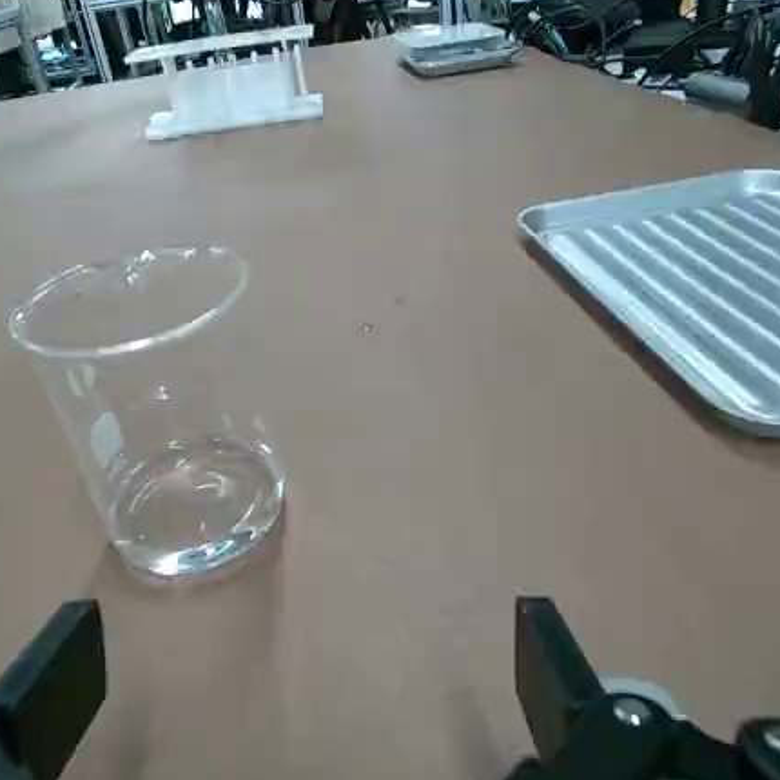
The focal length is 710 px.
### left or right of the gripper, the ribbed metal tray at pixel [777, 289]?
right

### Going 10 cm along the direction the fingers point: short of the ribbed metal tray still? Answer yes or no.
yes

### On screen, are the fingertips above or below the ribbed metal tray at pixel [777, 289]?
below

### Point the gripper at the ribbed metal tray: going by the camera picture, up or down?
up

